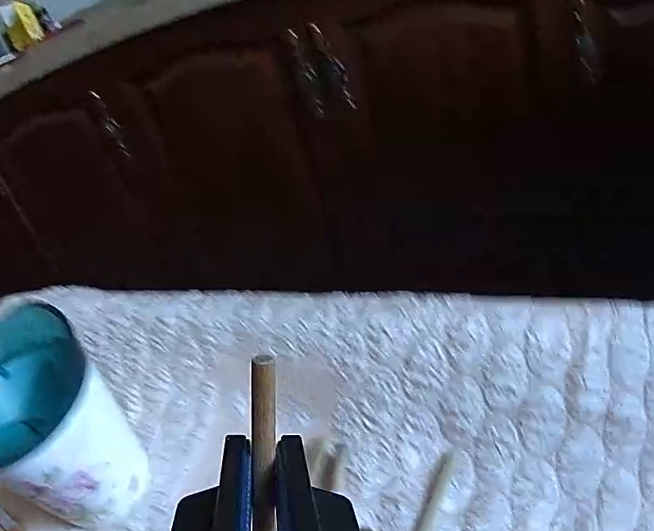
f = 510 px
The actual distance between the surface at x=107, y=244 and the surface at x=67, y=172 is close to 7.8in.
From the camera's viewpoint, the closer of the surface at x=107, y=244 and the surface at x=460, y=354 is the surface at x=460, y=354.
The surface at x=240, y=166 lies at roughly 34.9in from the camera.
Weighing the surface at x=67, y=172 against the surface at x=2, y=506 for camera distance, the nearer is the surface at x=2, y=506.
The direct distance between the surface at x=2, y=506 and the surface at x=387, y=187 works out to 28.9in.
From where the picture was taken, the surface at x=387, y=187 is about 33.9in away.
